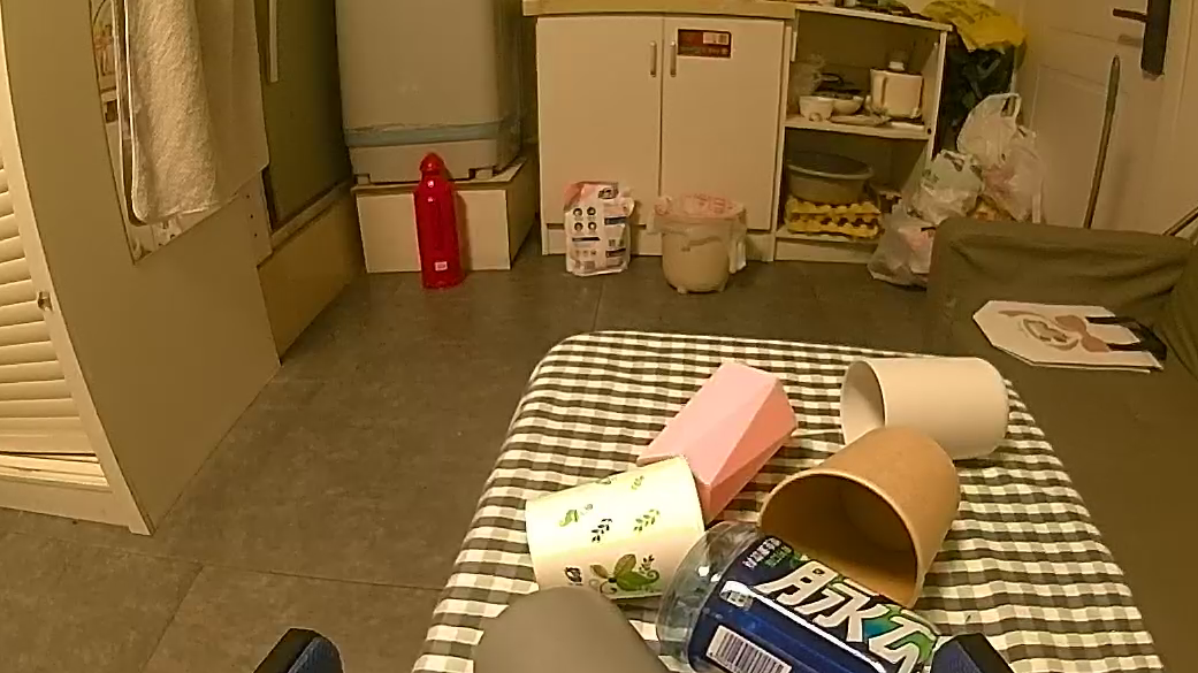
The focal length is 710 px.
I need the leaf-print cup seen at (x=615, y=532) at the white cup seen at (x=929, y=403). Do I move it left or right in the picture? right
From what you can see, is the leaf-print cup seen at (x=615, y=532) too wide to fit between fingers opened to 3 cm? yes
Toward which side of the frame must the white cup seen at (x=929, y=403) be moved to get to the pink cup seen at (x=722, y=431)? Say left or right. left
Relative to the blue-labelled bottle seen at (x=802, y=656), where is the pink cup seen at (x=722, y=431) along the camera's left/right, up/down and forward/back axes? 1.6 cm left, 8.7 cm up and 13.8 cm forward
